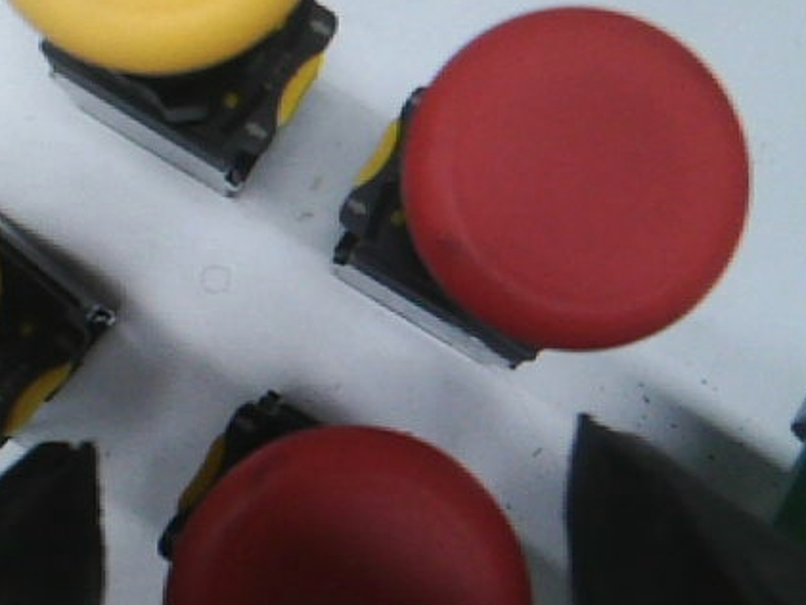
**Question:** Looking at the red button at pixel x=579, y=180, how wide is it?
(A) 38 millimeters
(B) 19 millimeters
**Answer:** A

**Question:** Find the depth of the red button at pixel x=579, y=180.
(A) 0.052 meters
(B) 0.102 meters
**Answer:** B

